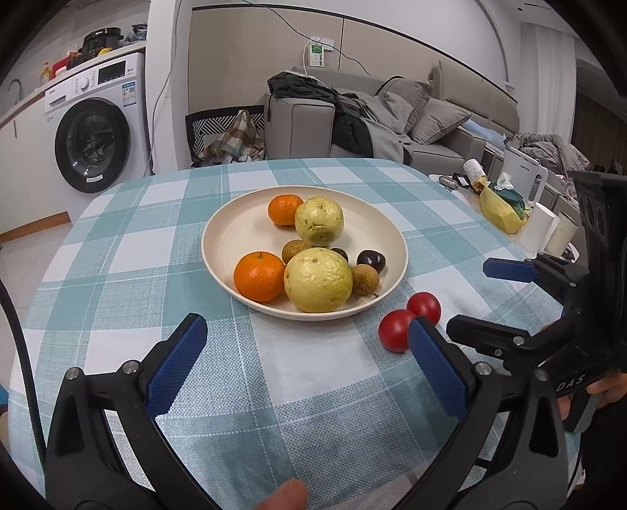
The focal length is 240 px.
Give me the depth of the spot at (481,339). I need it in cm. approximately 10.2 cm
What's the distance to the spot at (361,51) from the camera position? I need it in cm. approximately 131.7 cm
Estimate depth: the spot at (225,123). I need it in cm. approximately 137.6 cm
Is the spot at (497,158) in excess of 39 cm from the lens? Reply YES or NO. YES
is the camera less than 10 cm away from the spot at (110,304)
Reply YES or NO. NO
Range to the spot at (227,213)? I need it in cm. approximately 25.2 cm
